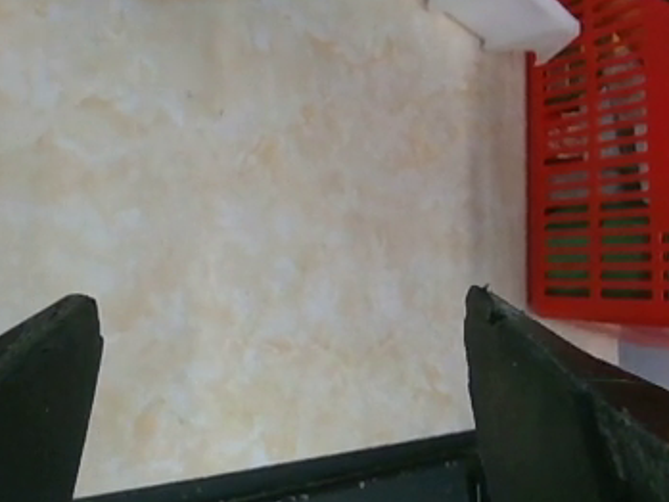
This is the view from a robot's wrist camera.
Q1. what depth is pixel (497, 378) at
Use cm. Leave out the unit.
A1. 12.7

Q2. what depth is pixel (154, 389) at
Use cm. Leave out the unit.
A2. 36.0

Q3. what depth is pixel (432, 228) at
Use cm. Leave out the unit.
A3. 57.0

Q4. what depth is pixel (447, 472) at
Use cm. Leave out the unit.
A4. 55.4

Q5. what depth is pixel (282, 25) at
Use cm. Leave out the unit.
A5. 45.2

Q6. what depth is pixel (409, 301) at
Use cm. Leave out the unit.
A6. 53.6

